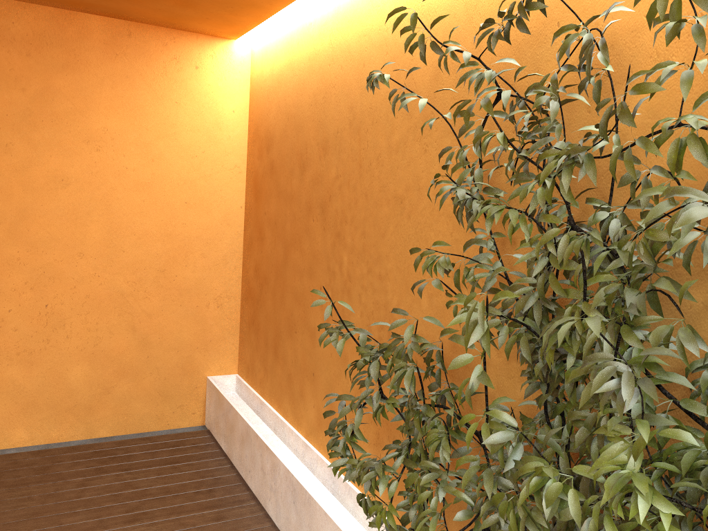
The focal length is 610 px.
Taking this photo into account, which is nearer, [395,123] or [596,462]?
[596,462]

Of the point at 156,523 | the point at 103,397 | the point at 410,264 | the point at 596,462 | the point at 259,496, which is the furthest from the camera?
the point at 103,397

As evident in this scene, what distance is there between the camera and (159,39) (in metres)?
4.37

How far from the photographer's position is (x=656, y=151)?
1.28m

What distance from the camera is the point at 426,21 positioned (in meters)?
2.61

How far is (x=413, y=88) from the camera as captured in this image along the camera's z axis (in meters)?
2.70

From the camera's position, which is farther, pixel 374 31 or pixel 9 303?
pixel 9 303

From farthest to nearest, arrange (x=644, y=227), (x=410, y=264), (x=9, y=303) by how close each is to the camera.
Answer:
(x=9, y=303)
(x=410, y=264)
(x=644, y=227)

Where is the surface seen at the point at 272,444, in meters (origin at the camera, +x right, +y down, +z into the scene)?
(-0.53, 1.16, 3.97)

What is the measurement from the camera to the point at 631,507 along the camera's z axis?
113cm

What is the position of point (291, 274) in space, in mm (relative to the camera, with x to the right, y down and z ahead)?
(-404, 56, 3954)

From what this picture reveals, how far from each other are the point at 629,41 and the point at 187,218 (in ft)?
11.6

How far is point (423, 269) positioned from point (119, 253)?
3.09 m

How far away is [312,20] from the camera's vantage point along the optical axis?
3665 millimetres

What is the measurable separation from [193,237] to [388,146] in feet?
7.46

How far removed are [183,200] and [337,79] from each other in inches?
70.3

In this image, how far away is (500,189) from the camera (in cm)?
220

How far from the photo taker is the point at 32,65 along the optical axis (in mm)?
4032

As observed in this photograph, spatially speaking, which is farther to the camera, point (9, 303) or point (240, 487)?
point (9, 303)

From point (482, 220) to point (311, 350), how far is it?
1.70 meters

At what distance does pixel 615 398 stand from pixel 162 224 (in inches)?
151

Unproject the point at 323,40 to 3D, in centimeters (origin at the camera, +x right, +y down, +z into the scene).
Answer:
(-17, -129, 353)

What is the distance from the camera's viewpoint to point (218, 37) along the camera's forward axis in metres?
4.56
